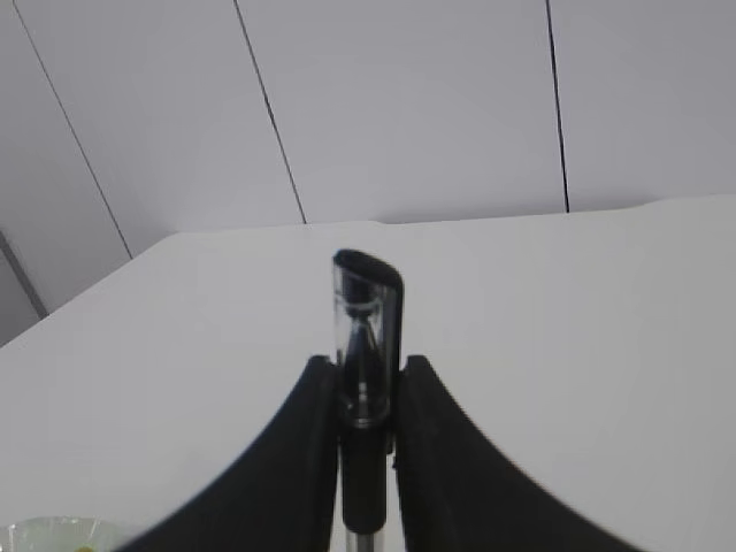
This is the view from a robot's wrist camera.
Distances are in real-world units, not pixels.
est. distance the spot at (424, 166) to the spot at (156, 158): 18.4 inches
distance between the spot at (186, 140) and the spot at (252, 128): 5.2 inches
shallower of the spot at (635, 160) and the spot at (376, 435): The spot at (376, 435)
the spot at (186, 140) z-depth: 35.5 inches
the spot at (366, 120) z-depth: 30.4 inches
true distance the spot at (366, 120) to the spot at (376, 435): 27.4 inches
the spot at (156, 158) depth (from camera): 37.3 inches
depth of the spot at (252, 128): 33.1 inches
